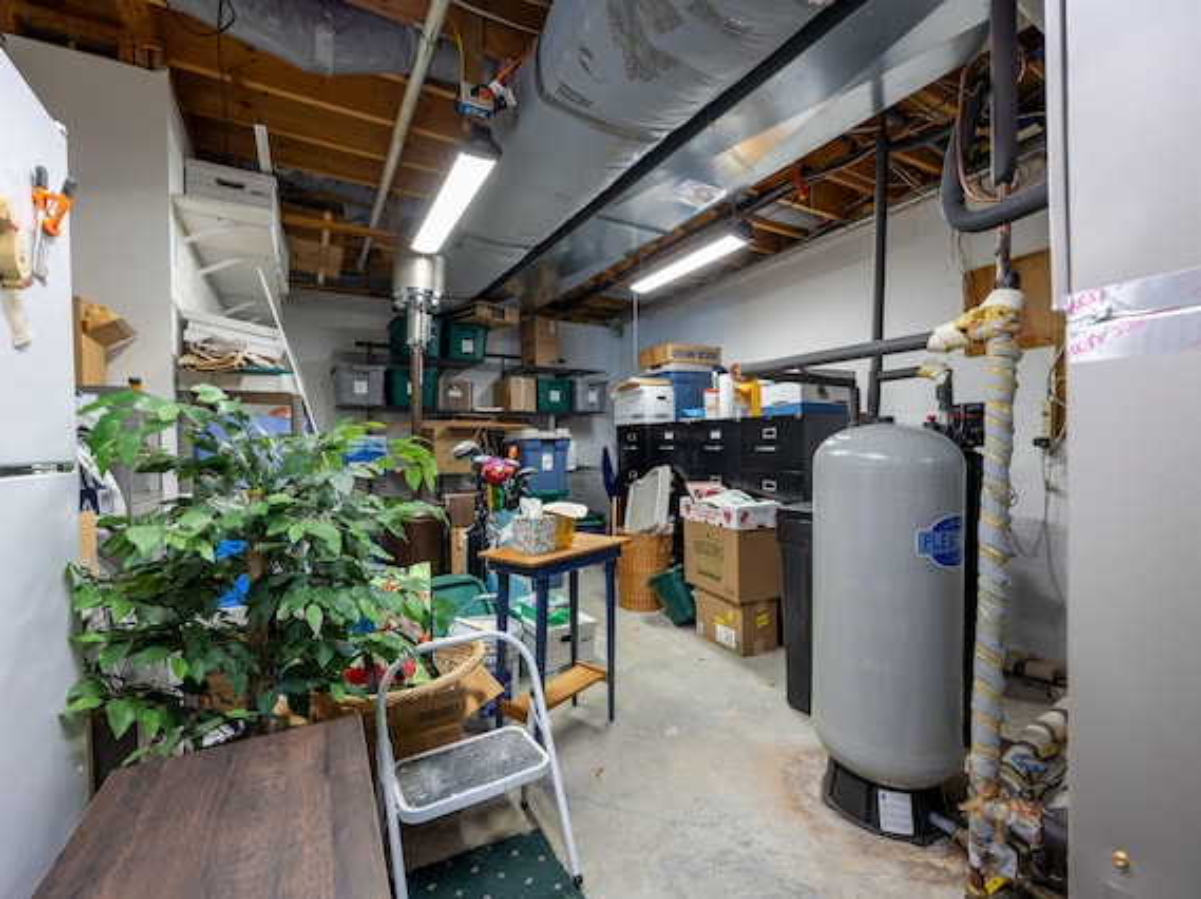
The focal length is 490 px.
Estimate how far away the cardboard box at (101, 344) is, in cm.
178.6
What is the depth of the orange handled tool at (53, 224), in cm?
85.2
